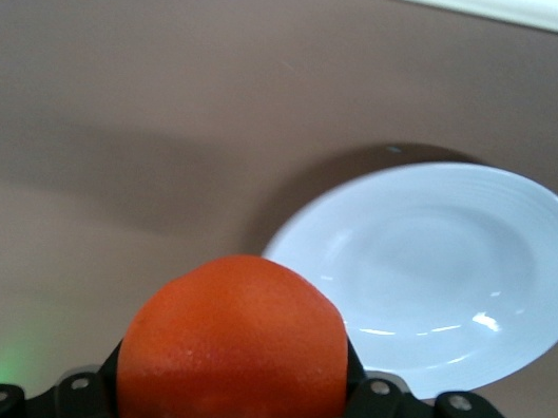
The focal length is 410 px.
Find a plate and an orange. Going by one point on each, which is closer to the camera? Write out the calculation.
Plate: at (455, 268), depth ~ 29.5 cm
Orange: at (234, 355), depth ~ 11.2 cm
Depths: 11.2 < 29.5
Answer: orange
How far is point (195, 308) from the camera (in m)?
0.121
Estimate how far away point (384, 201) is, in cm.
25.8
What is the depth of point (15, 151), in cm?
27.0
